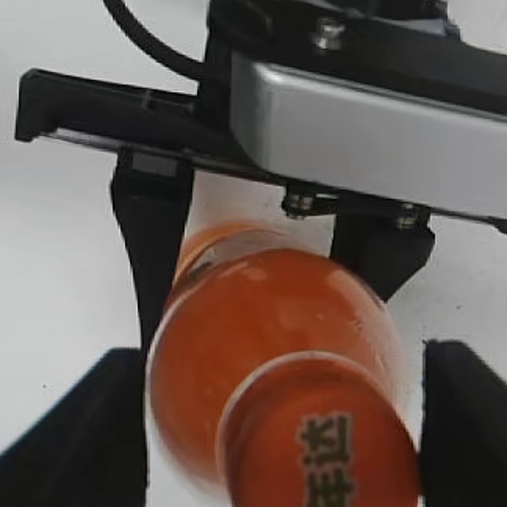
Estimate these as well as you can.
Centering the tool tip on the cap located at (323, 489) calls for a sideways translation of 5 millimeters right.
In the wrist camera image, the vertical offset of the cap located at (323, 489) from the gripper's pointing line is 10 millimeters down.
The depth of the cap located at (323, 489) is 118 millimeters.
